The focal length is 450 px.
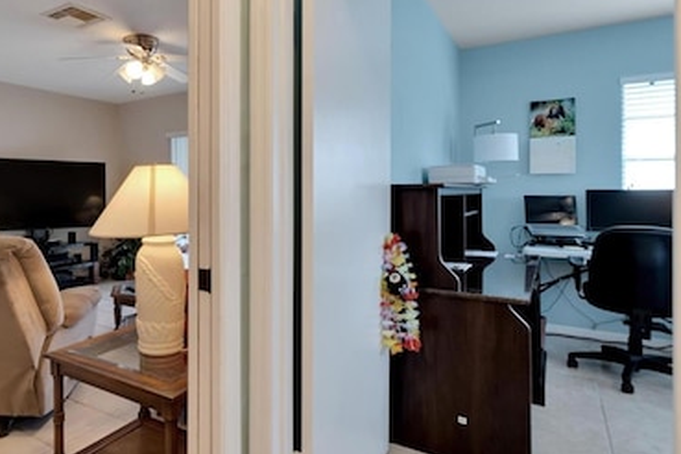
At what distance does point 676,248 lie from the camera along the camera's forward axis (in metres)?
0.91

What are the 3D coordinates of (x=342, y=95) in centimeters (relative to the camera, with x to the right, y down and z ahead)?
(-1, -43, 146)

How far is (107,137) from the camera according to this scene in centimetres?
548

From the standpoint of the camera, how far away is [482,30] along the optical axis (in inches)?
147

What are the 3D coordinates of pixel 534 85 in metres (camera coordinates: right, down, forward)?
(1.54, -1.21, 4.07)

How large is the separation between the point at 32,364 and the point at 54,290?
34 centimetres

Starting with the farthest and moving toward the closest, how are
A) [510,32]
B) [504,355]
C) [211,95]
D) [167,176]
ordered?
[510,32] > [504,355] > [167,176] > [211,95]

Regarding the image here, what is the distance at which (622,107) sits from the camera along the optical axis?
12.9ft

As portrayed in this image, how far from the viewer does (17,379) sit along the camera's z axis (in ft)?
6.28

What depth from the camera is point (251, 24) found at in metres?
1.13

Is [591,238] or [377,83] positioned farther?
[591,238]

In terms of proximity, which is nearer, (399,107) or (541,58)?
(399,107)

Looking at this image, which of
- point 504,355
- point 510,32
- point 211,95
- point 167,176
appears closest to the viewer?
point 211,95

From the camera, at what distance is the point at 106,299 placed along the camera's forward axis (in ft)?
14.5

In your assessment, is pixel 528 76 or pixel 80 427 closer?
pixel 80 427

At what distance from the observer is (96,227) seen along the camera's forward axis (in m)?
1.50

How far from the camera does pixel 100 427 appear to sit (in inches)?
84.1

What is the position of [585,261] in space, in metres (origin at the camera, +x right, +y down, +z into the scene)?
(1.68, 0.21, 3.73)

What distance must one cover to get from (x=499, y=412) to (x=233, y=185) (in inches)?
61.8

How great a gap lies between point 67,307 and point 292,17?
79.0 inches

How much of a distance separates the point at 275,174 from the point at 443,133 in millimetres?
2652

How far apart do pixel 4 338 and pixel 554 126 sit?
4158 mm

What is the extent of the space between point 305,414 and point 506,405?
3.49 ft
